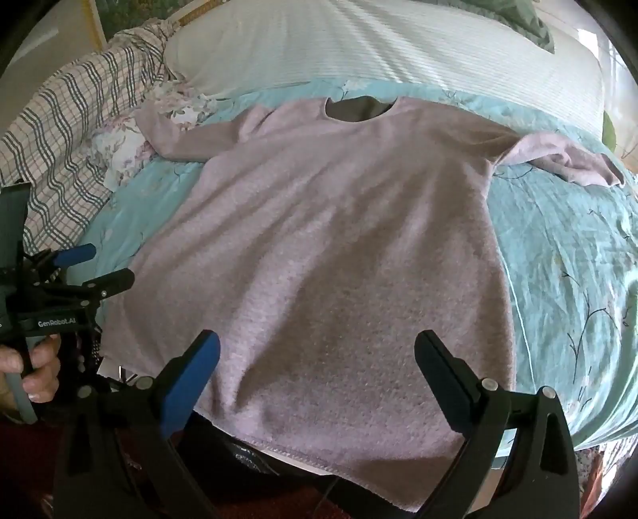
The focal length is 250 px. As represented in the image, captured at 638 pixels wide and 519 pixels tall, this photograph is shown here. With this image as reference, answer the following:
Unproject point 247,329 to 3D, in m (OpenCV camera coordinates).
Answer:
(-0.059, 0.054, 0.197)

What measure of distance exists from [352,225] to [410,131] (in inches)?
8.08

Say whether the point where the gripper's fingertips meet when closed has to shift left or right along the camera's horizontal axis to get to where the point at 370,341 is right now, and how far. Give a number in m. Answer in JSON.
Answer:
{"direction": "right", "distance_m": 0.036}

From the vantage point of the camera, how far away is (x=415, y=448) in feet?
0.39

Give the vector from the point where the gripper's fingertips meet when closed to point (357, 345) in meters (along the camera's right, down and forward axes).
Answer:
(0.027, 0.021, 0.038)

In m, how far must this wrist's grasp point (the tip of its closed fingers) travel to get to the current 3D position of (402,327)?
0.07

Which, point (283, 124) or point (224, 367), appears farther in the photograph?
point (283, 124)

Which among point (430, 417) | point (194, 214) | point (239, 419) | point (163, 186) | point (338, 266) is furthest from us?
point (163, 186)

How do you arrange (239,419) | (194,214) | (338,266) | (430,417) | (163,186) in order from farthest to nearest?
(163,186) → (194,214) → (338,266) → (239,419) → (430,417)

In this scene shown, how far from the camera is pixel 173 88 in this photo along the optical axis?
57.3cm

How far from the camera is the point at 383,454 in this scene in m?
0.12

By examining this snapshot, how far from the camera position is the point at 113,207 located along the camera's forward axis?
43.2cm

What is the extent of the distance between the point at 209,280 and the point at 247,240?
6.1 cm

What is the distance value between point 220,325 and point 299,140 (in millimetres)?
307

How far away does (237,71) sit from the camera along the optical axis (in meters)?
0.52

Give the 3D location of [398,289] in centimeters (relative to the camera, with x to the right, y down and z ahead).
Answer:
(6.4, 1.9, 18.8)

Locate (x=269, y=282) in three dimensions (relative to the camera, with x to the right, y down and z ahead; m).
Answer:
(-0.044, 0.016, 0.225)

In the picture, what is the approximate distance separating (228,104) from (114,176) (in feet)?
1.28

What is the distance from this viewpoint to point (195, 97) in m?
0.59

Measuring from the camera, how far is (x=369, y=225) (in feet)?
0.77

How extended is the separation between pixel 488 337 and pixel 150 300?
0.34m

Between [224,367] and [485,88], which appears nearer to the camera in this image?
[224,367]

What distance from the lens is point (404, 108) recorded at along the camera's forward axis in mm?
354

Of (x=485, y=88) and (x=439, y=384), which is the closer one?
(x=439, y=384)

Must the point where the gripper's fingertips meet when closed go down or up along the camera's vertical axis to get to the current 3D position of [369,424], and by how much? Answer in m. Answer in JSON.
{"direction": "down", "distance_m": 0.067}

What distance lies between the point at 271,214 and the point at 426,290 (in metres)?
0.19

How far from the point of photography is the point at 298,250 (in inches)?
9.49
